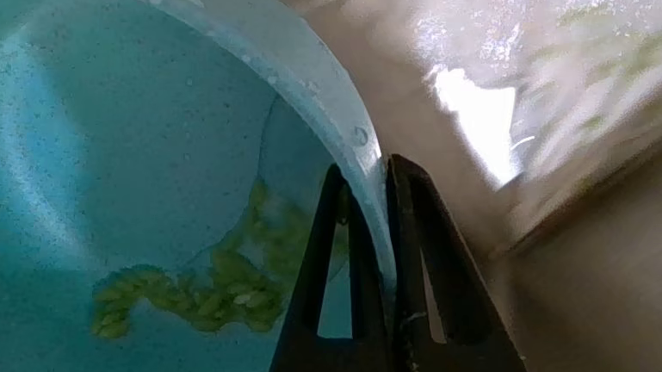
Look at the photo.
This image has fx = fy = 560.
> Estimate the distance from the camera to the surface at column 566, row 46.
I'd estimate 410 millimetres.
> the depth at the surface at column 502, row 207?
It's about 473 millimetres away.
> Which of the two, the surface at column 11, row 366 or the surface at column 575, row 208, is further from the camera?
The surface at column 575, row 208 is further.
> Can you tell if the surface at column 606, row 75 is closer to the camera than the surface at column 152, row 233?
No
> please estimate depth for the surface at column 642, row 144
About 426 millimetres from the camera.
